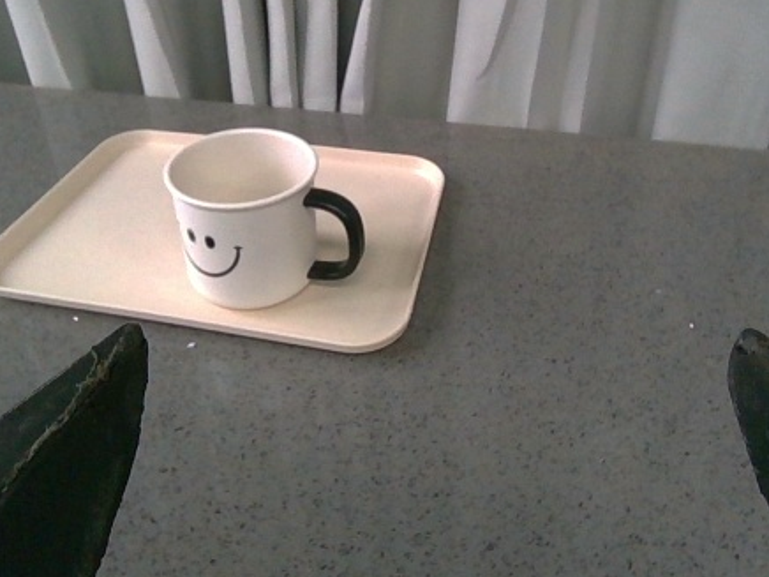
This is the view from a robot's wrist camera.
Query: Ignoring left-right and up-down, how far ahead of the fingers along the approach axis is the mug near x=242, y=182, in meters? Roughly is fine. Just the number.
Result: 0.34
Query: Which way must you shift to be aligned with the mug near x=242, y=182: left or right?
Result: left
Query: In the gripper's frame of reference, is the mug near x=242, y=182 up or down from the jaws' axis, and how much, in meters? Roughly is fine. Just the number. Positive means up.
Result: -0.17
